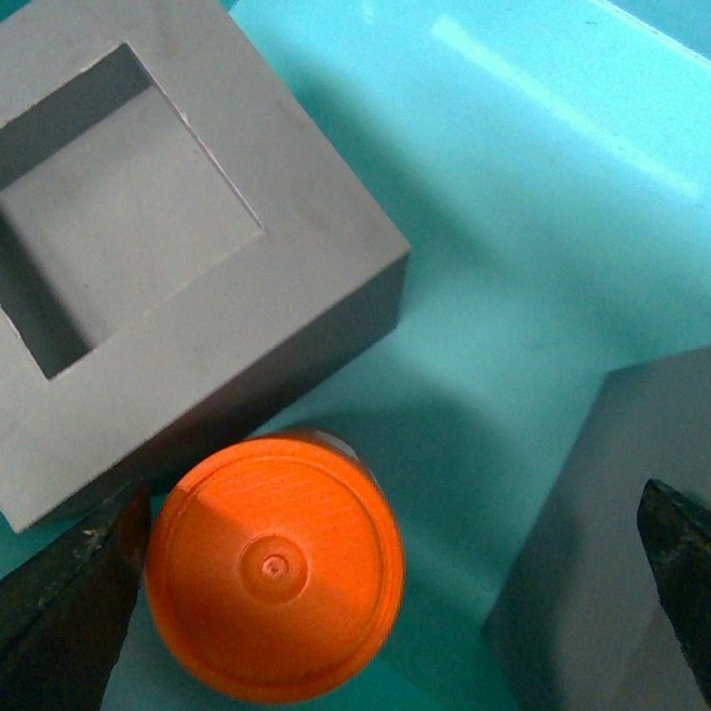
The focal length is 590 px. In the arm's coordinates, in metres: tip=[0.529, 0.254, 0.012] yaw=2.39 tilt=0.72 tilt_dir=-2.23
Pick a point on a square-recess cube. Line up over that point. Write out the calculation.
Square-recess cube: pixel (120, 251)
Going straight down, the gripper lands at: (380, 495)
Offset right in the picture ≈ -0.056 m
Offset up in the picture ≈ 0.049 m
Picture right, in the arm's axes = (cos(yaw), sin(yaw)) = (cos(2.39), sin(2.39)) = (-0.731, 0.683)
Picture up, in the arm's axes = (-sin(yaw), cos(yaw)) = (-0.683, -0.731)
Move = offset right × picture right + offset up × picture up = -0.056 × (-0.731, 0.683) + 0.049 × (-0.683, -0.731) = (0.007, -0.074) m
New position = tip + move = (0.529, 0.254) + (0.007, -0.074) = (0.536, 0.180) m
Length of the move = √(0.007² + (-0.074)²) = 0.074 m
Already lined up (within 0.02 m)? 0.074 ≥ 0.02, so no
